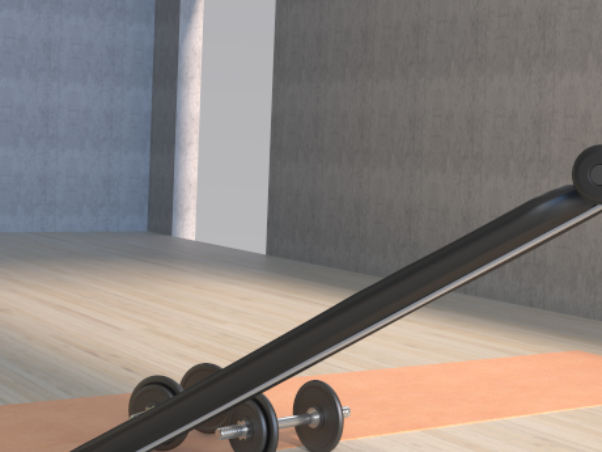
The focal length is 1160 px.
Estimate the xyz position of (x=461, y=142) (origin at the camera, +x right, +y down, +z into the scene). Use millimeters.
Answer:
(829, -433, 5950)

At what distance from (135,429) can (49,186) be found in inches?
280

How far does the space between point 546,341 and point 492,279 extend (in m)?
1.24

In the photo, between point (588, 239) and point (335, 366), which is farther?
point (588, 239)

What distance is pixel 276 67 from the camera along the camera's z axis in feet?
24.8

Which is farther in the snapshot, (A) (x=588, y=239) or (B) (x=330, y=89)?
(B) (x=330, y=89)

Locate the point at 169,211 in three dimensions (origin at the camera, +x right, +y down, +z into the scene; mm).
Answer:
(-992, -112, 8953)

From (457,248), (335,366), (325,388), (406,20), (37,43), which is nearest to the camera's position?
(457,248)

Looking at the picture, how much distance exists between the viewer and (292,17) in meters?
7.40

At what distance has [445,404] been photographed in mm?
3339

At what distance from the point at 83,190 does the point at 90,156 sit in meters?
0.27

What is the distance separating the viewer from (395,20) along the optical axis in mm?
6439

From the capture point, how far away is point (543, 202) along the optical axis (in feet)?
5.34

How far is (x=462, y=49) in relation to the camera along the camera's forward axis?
594cm

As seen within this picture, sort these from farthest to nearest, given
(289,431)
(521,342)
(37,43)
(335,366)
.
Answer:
1. (37,43)
2. (521,342)
3. (335,366)
4. (289,431)

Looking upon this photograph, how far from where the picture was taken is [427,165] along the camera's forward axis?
20.3ft

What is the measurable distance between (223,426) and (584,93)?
295 centimetres

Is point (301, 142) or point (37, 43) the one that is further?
point (37, 43)

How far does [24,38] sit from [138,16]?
2.99 ft

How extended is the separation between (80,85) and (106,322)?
4594 mm

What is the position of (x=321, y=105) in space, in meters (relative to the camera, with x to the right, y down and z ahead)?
(0.13, -0.74, 7.11)

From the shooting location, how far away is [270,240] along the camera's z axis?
301 inches

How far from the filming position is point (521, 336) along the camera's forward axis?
4629 mm
